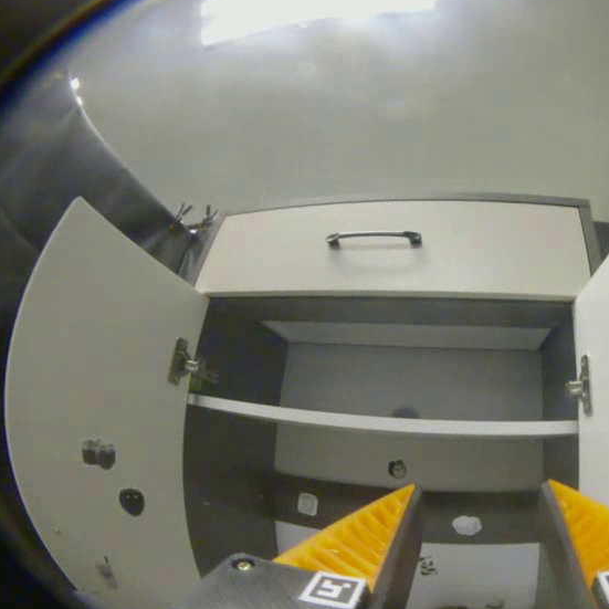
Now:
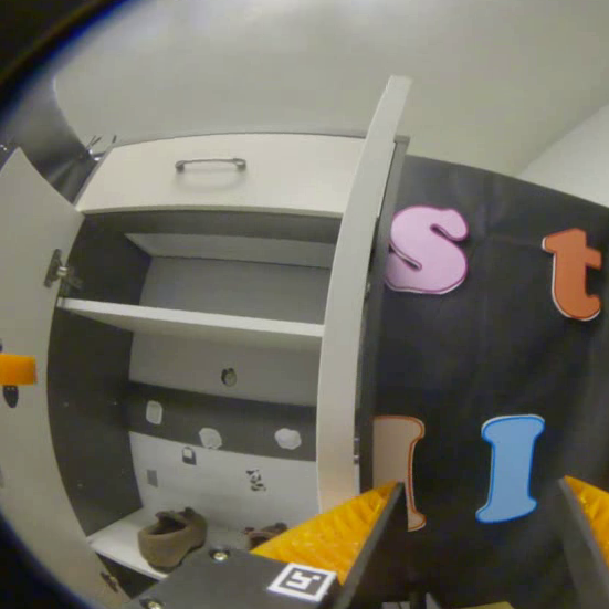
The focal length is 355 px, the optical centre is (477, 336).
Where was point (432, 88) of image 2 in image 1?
[523, 145]
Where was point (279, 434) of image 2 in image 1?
[456, 522]
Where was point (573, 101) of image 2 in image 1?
out of view
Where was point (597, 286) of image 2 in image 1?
out of view
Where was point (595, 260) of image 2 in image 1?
out of view
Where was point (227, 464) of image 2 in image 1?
hidden
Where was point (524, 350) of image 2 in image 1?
out of view
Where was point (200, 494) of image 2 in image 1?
hidden
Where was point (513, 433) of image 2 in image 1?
out of view
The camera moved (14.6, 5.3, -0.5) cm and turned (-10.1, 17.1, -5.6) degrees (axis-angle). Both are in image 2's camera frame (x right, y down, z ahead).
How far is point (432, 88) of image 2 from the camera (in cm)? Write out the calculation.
Same point in image 1: (523, 145)
Lens distortion: too large to triangulate
Depth by eye ≈ 144.9 cm
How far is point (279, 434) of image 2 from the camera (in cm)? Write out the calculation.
Same point in image 1: (456, 522)
Lens distortion: too large to triangulate
Depth by eye ≈ 57.9 cm
